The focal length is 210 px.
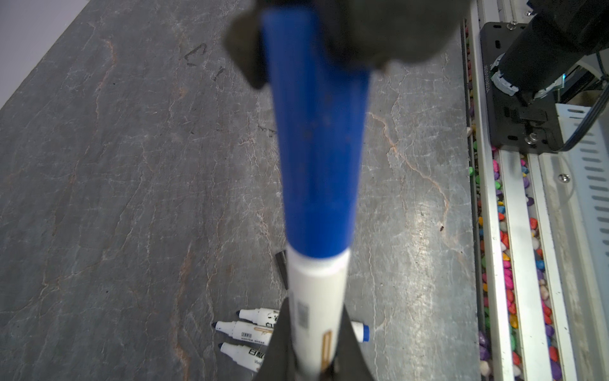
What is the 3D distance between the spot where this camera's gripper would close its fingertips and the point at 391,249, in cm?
15.6

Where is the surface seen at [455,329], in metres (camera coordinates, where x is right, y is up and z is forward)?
(0.134, -0.121, 0.195)

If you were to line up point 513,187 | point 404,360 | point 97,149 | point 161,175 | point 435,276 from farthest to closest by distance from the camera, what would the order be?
point 97,149 → point 161,175 → point 513,187 → point 435,276 → point 404,360

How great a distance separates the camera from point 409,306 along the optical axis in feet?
0.671

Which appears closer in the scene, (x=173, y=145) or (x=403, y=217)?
(x=403, y=217)

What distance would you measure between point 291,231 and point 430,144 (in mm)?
276

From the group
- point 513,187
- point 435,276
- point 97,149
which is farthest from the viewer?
point 97,149

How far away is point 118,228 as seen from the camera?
257 millimetres

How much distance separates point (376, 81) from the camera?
30.2 centimetres

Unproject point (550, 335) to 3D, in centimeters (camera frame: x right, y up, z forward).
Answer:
(22.0, -12.5, 19.4)

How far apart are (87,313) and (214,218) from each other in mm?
156

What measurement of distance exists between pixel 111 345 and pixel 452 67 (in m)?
0.510

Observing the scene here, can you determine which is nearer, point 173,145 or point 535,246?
point 535,246

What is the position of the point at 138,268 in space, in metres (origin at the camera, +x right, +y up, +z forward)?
(-0.189, -0.084, 0.238)

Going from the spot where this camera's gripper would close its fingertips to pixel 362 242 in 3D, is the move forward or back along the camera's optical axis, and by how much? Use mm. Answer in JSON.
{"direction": "forward", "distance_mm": 134}

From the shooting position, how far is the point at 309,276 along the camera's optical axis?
0.138ft

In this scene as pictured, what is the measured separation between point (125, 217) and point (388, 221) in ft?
1.023

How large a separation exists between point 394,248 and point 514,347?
0.128m

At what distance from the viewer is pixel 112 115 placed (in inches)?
12.60

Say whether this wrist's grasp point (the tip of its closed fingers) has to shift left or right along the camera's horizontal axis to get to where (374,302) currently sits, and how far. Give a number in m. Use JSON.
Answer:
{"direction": "right", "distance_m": 0.065}

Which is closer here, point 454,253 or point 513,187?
point 454,253

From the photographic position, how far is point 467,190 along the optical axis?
23.8 centimetres

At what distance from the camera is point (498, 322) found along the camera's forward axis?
0.198 m

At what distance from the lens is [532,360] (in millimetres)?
185

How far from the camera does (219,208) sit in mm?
255

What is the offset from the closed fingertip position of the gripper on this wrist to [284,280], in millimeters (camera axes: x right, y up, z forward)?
(-23, -37, 124)

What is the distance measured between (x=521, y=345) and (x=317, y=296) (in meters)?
0.261
